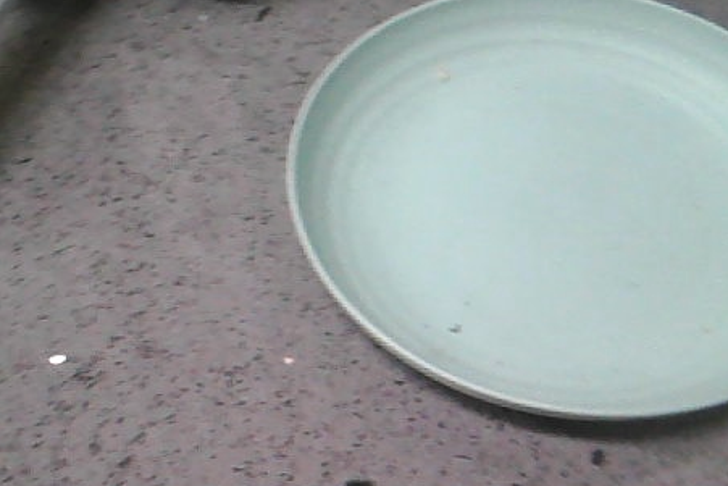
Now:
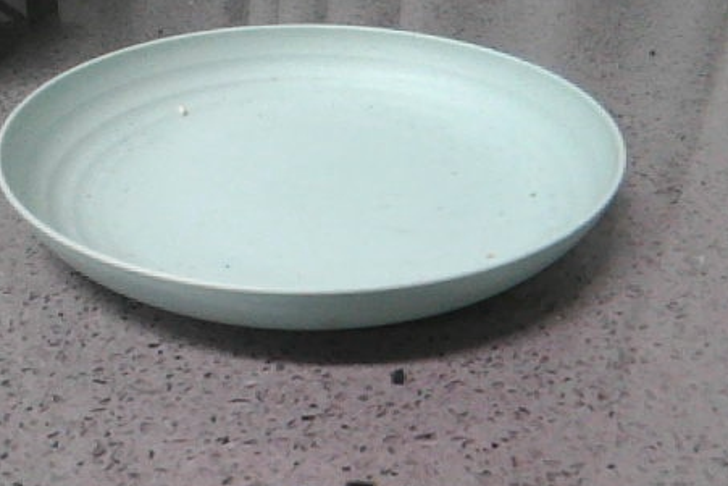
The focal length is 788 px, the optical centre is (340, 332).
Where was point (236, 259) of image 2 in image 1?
[474, 294]
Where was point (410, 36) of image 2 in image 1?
[684, 16]
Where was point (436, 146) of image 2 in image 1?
[682, 161]
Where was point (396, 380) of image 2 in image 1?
[595, 460]
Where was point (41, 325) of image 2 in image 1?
[312, 343]
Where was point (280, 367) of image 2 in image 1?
[499, 427]
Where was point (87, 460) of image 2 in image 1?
out of view
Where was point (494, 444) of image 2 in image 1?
out of view
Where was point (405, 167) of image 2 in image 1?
[645, 189]
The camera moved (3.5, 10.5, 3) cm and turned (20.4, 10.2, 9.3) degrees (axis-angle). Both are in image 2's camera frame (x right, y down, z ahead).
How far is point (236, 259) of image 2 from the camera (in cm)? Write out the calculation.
In image 1: (474, 294)
Lens distortion: small
Corrected for the turn = (474, 294) rotated by (-20.4, -10.2, -9.3) degrees = (350, 570)
Disparity in y = 570 − 259 = 311 px
Pixels from centre = 570 − 332 = 238 px
Depth = (focal length × move down − pixels from centre × move ahead) ÷ disparity = (788 × 10.5 − 238 × 3) ÷ 311 = (8274 − 714) ÷ 311 = 7560 ÷ 311 = 24.3 cm
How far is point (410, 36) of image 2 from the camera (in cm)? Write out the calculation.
In image 1: (684, 16)
Lens distortion: small
Corrected for the turn = (684, 16) rotated by (-20.4, -10.2, -9.3) degrees = (481, 286)
Disparity in y = 286 − 36 = 250 px
Pixels from centre = 286 − 332 = -46 px
Depth = (focal length × move down − pixels from centre × move ahead) ÷ disparity = (788 × 10.5 − (-46) × 3) ÷ 250 = (8274 − (-138)) ÷ 250 = 8412 ÷ 250 = 33.6 cm
